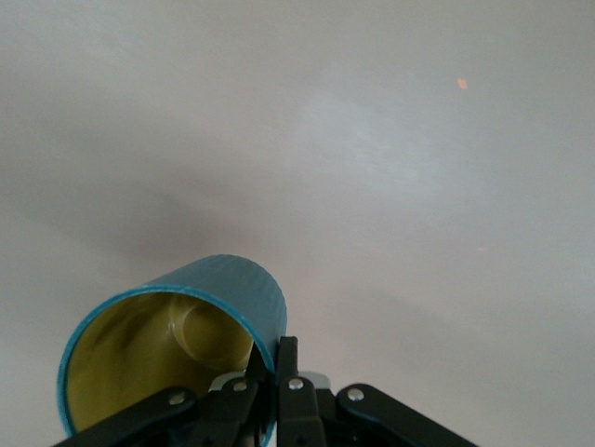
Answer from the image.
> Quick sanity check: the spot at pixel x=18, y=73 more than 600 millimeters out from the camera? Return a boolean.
false
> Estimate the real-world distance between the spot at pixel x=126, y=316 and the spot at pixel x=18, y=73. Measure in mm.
about 364 millimeters
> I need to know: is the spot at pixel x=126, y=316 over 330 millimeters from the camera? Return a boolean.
false
